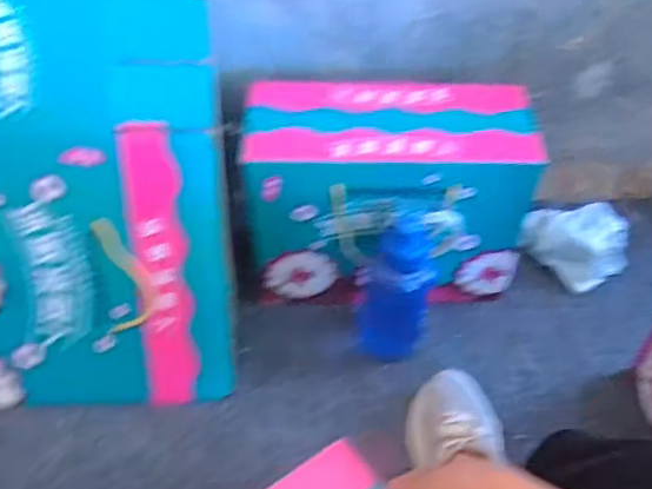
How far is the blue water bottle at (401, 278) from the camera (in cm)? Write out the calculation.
Endpoints: (414, 212), (380, 360)
Physical span ~ 18.9 cm
Span in pixels = sqrt((414 - 380)**2 + (360 - 212)**2) = 152 px
Focal length ~ 680 px
Depth = focal length * physical span / span in pixels = 680 * 18.9 / 152 = 84.6 cm
